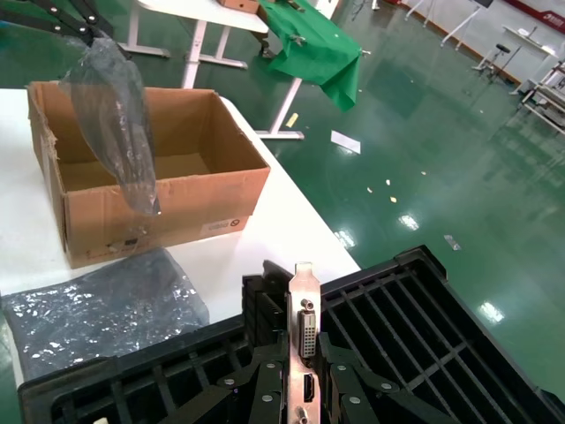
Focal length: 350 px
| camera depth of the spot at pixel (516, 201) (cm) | 315 |
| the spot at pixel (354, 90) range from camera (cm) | 206 |
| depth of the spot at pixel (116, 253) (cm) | 55 |
